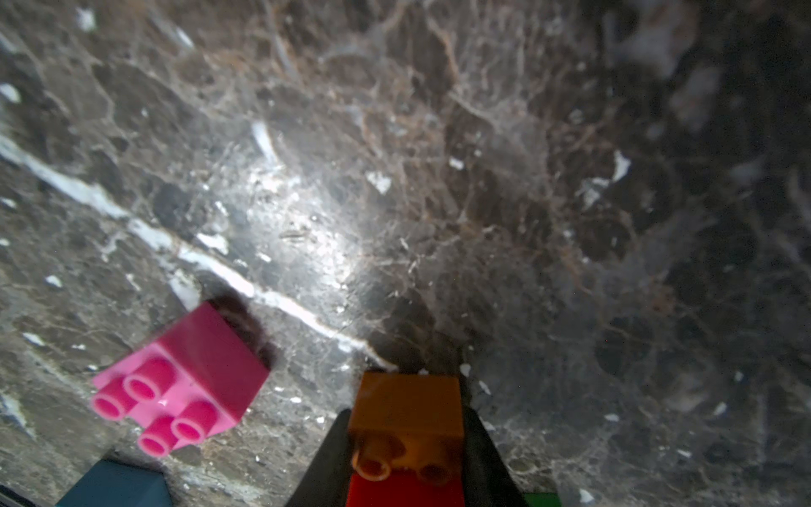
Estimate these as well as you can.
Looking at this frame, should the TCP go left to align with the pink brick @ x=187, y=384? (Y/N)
Y.
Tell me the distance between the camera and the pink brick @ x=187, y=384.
7.9 centimetres.
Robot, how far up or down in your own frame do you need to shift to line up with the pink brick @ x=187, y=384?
Up: 2.4 centimetres.
